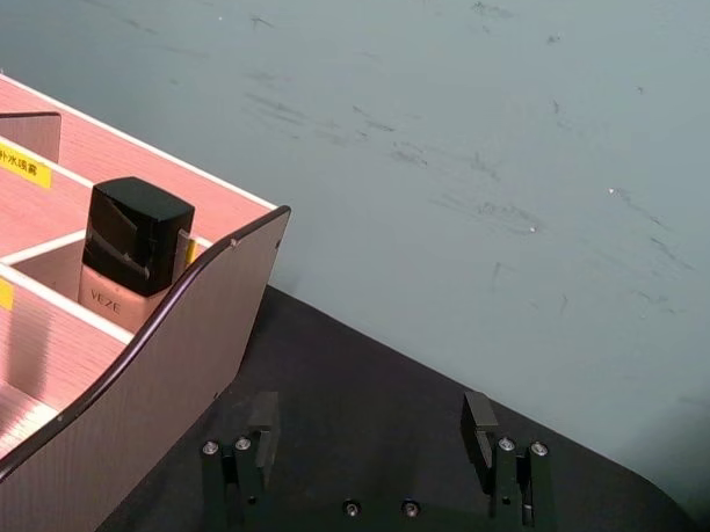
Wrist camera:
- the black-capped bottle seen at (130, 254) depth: 0.198 m.
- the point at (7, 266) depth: 0.192 m.
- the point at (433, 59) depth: 0.350 m.
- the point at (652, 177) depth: 0.336 m.
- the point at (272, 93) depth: 0.396 m.
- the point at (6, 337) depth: 0.200 m.
